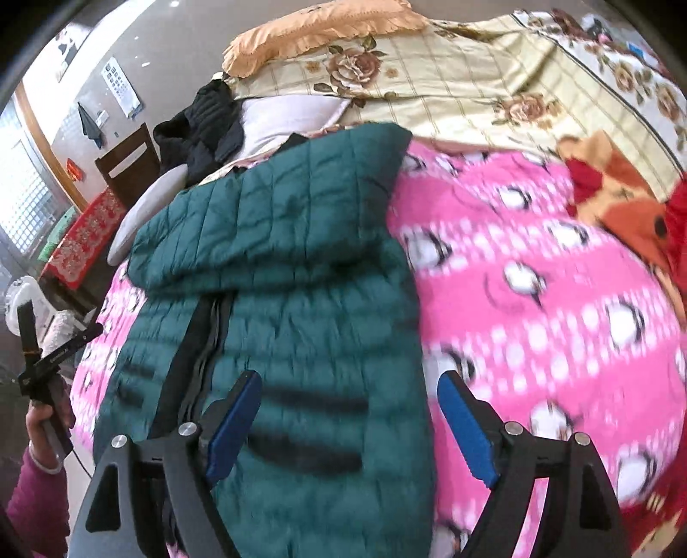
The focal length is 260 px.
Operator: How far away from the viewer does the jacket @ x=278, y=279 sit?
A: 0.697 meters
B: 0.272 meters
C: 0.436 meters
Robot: B
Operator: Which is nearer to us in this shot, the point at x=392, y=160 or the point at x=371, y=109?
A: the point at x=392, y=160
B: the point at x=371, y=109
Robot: A
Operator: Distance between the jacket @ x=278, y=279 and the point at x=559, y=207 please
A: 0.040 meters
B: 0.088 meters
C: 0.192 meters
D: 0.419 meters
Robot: D
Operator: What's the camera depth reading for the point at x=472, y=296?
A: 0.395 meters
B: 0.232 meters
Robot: B
